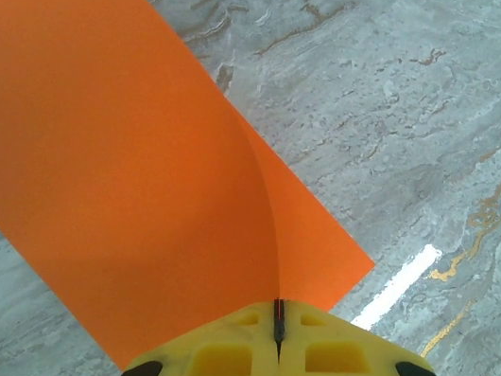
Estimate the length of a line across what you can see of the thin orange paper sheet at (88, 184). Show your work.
Real size ≈ 9.4 cm
Endpoints: (16, 247), (210, 79)
Size in pixels = √((210 − 16)² + (247 − 79)²) = 257 px
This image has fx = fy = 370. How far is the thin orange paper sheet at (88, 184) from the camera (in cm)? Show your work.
Depth = focal length × real size / size in pixels = 370 × 9.4 / 257 = 13.5 cm
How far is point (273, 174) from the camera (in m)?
0.144
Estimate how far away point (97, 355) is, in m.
0.135
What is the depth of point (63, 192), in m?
0.135
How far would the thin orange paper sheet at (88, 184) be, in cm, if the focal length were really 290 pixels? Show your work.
Depth = focal length × real size / size in pixels = 290 × 9.4 / 257 = 10.6 cm
